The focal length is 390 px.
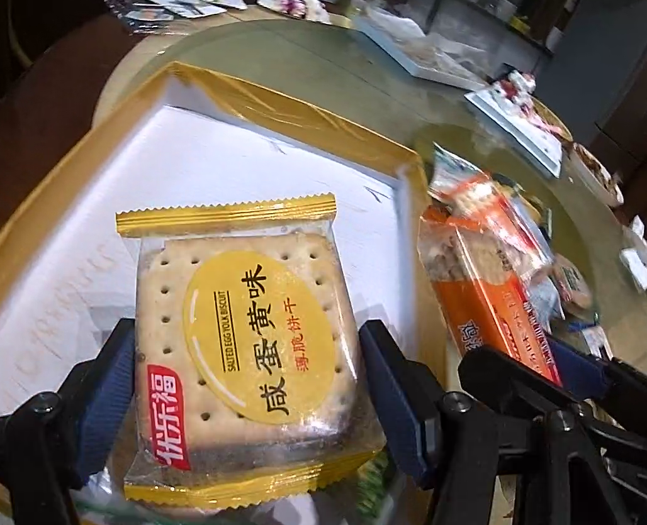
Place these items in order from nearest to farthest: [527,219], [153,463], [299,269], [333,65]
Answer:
[153,463] < [299,269] < [527,219] < [333,65]

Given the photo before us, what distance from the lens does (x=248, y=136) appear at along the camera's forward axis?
0.285m

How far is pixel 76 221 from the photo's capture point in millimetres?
182

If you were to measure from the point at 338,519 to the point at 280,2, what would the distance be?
2.444 feet

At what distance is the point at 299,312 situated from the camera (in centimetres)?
11.6

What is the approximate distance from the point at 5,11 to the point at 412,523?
1.519 metres

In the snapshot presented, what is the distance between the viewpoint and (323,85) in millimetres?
451

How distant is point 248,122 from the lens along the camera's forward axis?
0.284 metres

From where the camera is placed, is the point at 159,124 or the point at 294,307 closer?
the point at 294,307

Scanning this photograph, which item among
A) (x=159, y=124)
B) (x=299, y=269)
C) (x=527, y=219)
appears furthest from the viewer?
(x=527, y=219)

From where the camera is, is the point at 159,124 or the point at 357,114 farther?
the point at 357,114

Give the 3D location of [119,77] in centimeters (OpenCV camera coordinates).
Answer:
(-20.5, -19.0, 32.3)

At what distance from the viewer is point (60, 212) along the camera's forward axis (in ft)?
0.556

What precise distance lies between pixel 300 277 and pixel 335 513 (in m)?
0.115

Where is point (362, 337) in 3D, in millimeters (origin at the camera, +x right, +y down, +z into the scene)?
(12, 23, 116)

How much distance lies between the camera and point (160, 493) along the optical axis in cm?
8.7

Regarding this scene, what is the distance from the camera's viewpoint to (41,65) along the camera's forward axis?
293 mm

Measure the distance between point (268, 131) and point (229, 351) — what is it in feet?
0.741

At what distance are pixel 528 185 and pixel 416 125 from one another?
194mm

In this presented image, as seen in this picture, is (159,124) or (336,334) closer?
(336,334)

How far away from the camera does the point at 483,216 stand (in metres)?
0.319

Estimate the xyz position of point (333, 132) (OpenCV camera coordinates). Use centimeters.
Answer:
(1.0, -10.1, 29.2)
